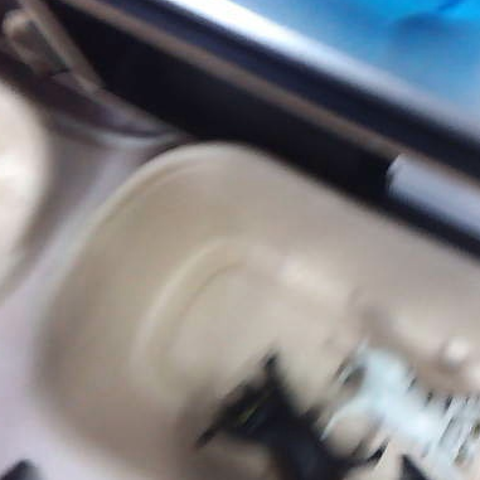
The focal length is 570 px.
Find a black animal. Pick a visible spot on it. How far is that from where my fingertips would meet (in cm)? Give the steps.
Where the fingertips would meet: pixel (220, 466), depth ≈ 9.6 cm
Black animal: pixel (262, 416), depth ≈ 20.7 cm
Forward = object depth - fingertip depth = 20.7 - 9.6 = 11.1 cm
Right of the fingertips ≈ 0.5 cm
Down from the fingertips ≈ 2.5 cm
Distance = sqrt(forward^2 + right^2 + down^2) = sqrt(11.1^2 + 0.5^2 + 2.5^2) = 11.4 cm
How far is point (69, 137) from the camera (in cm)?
25.7
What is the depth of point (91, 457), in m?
0.170
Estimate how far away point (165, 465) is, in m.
0.184
